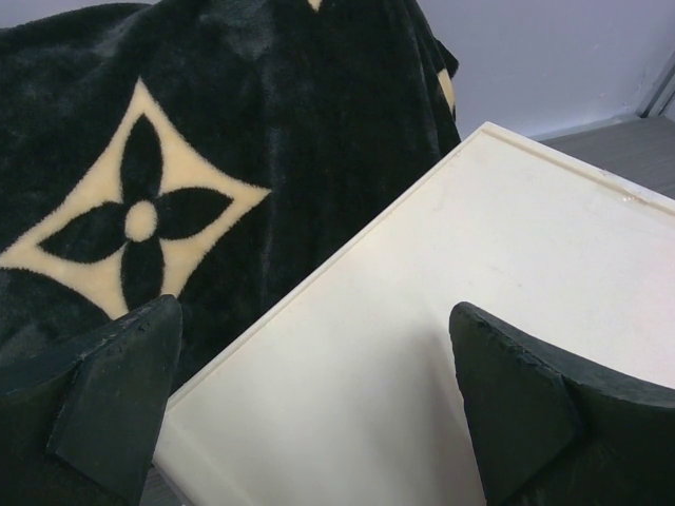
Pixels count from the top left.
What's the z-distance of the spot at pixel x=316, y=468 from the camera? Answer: Around 124 mm
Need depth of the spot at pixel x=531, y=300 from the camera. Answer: Around 171 mm
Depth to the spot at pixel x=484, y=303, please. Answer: Around 169 mm
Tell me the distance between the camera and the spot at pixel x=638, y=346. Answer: Around 162 mm
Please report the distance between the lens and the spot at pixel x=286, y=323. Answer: Around 155 mm
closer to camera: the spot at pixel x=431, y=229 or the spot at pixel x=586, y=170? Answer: The spot at pixel x=431, y=229
